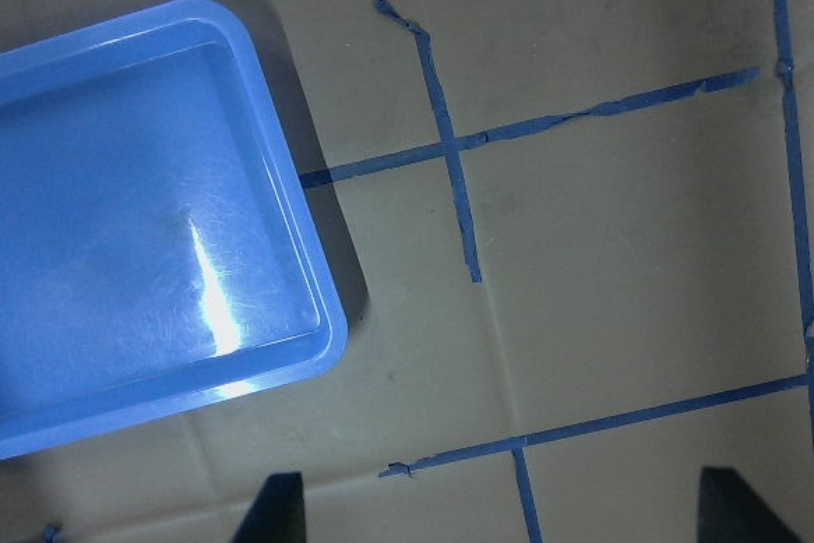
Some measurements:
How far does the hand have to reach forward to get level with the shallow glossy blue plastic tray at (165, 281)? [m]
0.315 meters
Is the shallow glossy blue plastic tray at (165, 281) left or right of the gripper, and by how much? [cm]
left 22.1 centimeters
